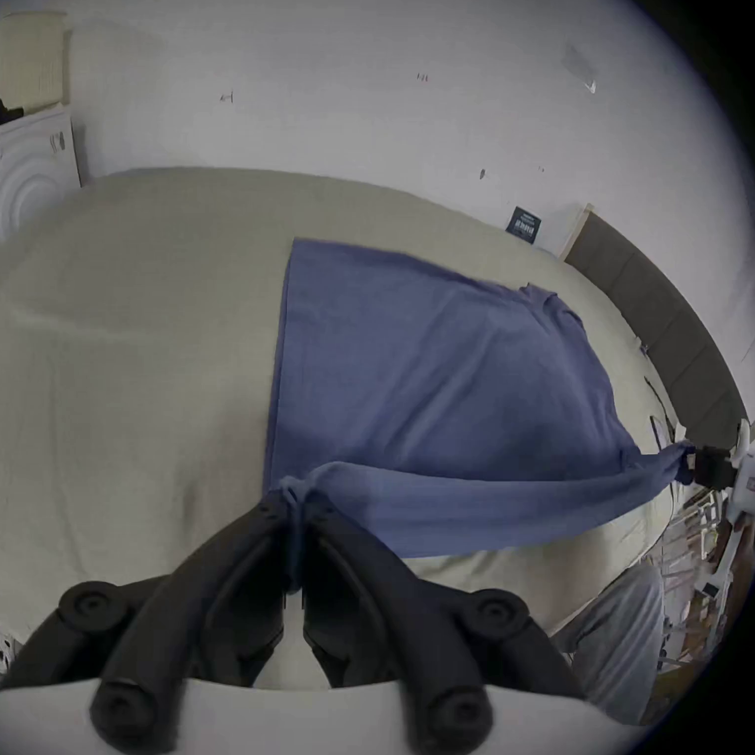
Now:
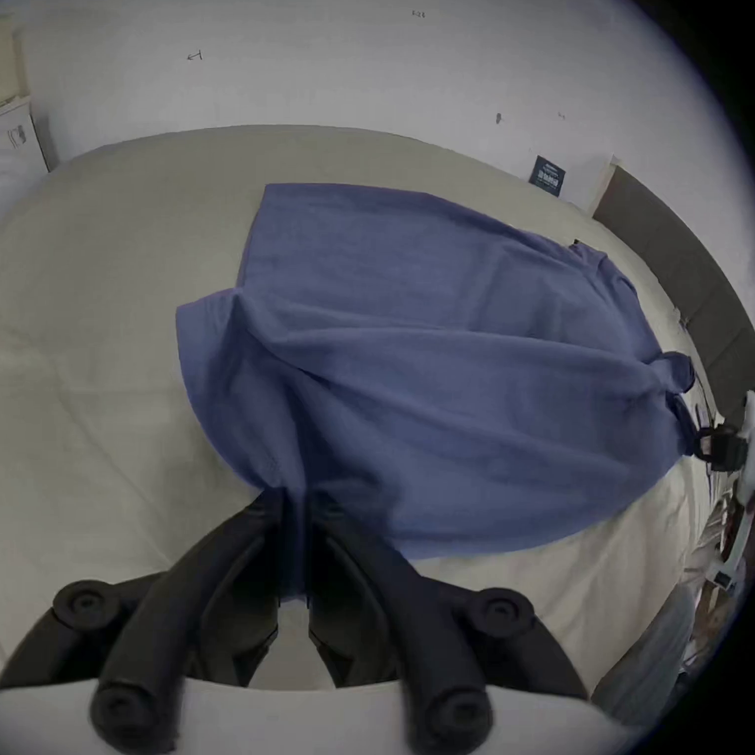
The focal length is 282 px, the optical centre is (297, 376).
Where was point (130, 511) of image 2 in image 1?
[232, 423]
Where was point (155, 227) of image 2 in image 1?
[219, 261]
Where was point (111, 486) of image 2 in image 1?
[218, 411]
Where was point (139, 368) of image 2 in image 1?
[231, 350]
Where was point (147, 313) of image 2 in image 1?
[230, 320]
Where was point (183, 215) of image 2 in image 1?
[239, 255]
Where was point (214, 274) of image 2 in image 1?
[270, 301]
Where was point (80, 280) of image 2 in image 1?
[167, 290]
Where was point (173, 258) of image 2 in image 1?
[240, 287]
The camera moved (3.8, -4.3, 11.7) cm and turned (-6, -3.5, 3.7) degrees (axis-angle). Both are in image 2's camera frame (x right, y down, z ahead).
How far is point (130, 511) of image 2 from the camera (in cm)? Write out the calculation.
In image 1: (232, 423)
Lens distortion: too large to triangulate
Estimated depth ≈ 10.2 cm
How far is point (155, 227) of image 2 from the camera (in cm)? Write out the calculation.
In image 1: (219, 261)
Lens distortion: too large to triangulate
Estimated depth ≈ 21.8 cm
